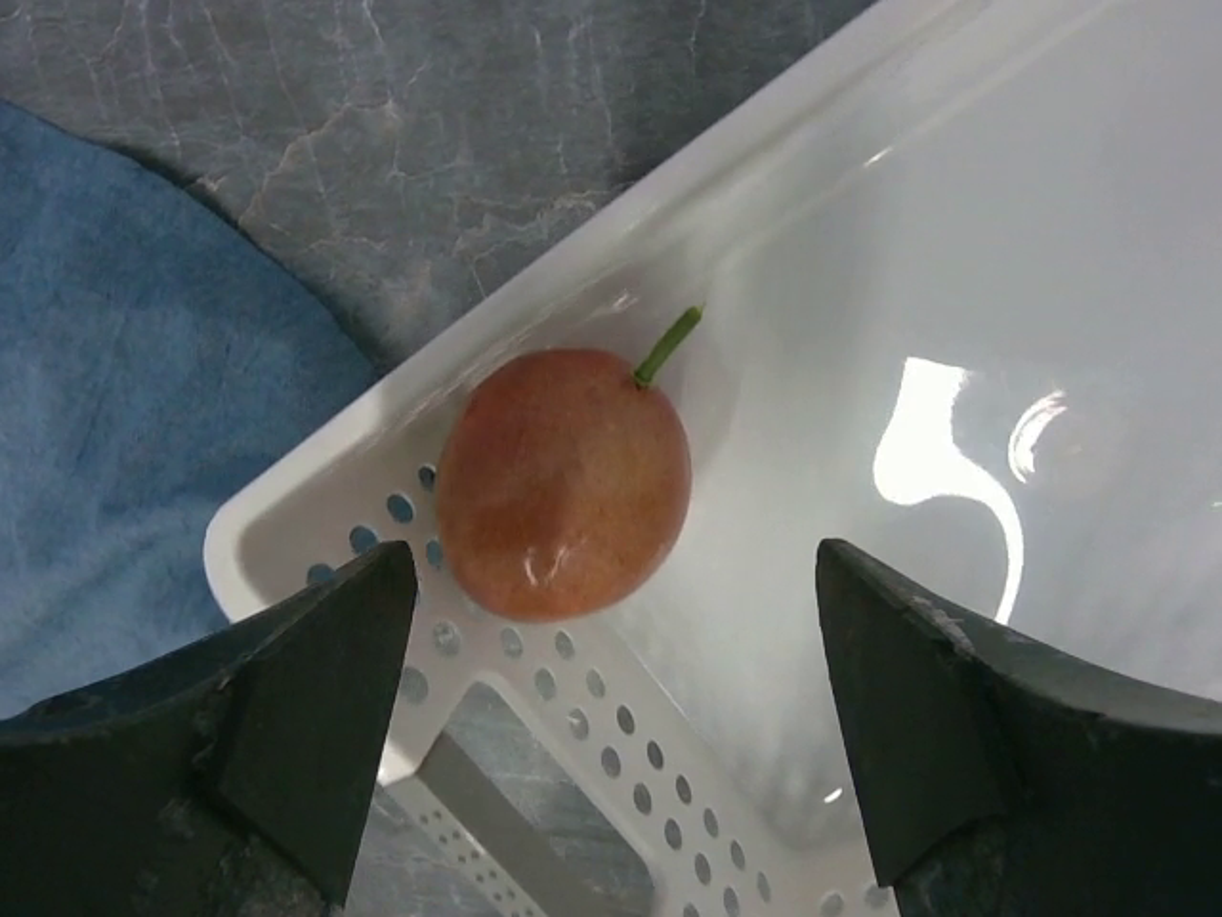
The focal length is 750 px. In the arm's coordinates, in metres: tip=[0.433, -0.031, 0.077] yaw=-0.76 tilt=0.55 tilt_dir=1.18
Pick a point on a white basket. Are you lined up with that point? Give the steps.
White basket: pixel (917, 232)
Spot straight below the gripper: (614, 546)
Error right in the image ≈ 0.058 m
Error up in the image ≈ 0.059 m
Image right, in the arm's axes = (cos(yaw), sin(yaw)) = (cos(-0.76), sin(-0.76)) = (0.725, -0.689)
Image up, in the arm's axes = (-sin(yaw), cos(yaw)) = (0.689, 0.725)
Move = error right * image right + error up * image up = 0.058 * (0.725, -0.689) + 0.059 * (0.689, 0.725) = (0.083, 0.003) m
Target = tip + move = (0.433, -0.031) + (0.083, 0.003) = (0.516, -0.028) m
Distance to move = sqrt(0.083^2 + 0.003^2) = 0.083 m
Lined up (within 0.02 m)? 0.083 >= 0.02, so no
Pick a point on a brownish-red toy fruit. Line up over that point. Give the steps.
Brownish-red toy fruit: pixel (566, 484)
Spot straight below the gripper: (614, 546)
Error right in the image ≈ -0.010 m
Error up in the image ≈ 0.014 m
Image right, in the arm's axes = (cos(yaw), sin(yaw)) = (cos(-0.76), sin(-0.76)) = (0.725, -0.689)
Image up, in the arm's axes = (-sin(yaw), cos(yaw)) = (0.689, 0.725)
Move = error right * image right + error up * image up = -0.010 * (0.725, -0.689) + 0.014 * (0.689, 0.725) = (0.002, 0.017) m
Target = tip + move = (0.433, -0.031) + (0.002, 0.017) = (0.435, -0.014) m
Distance to move = sqrt(0.002^2 + 0.017^2) = 0.017 m
Lined up to begin with (within 0.02 m)? 0.017 < 0.02, so yes
